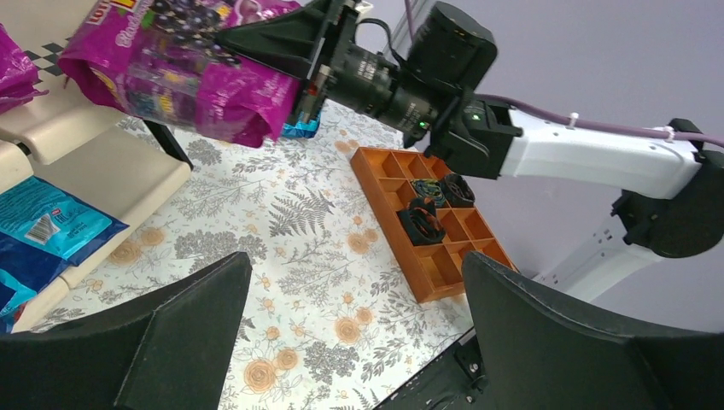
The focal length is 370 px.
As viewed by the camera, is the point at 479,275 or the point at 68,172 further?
the point at 68,172

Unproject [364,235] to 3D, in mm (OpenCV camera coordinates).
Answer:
(1, 50, 701)

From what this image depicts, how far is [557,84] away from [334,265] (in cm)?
61.8

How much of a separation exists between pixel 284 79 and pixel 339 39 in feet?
0.201

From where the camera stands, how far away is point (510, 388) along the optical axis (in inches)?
4.04

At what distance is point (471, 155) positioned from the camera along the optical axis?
1.160 feet

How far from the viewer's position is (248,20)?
30.8cm

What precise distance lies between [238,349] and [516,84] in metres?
0.797

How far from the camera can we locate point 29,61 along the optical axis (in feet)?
0.815

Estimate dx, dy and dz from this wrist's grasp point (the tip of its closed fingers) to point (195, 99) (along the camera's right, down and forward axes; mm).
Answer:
(-124, -101, 125)

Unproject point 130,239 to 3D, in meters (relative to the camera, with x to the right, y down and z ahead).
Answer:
(-0.311, 0.041, 0.484)

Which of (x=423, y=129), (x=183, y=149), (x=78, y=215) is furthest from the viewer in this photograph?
(x=183, y=149)

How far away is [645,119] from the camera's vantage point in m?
0.694

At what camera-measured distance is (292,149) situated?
754 mm

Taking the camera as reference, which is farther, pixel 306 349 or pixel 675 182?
pixel 306 349

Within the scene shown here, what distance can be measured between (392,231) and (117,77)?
522 millimetres

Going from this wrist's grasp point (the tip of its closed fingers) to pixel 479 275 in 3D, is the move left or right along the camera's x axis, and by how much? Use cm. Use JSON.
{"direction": "right", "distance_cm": 4.3}

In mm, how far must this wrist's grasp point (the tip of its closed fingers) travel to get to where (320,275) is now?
460

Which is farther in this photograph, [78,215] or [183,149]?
[183,149]

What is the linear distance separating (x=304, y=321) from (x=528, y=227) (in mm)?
628

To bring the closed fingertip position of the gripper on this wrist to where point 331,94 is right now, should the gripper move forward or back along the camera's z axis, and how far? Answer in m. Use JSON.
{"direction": "forward", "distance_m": 0.193}

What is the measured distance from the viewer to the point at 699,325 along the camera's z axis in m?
0.703

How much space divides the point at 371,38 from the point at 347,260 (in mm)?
671

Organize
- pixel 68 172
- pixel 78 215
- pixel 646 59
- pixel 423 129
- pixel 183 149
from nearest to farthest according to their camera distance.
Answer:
pixel 423 129
pixel 78 215
pixel 68 172
pixel 183 149
pixel 646 59

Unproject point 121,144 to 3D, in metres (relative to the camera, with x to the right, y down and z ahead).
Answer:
(-0.356, -0.094, 0.534)

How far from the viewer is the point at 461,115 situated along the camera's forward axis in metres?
0.344

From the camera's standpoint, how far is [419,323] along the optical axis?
63.0cm
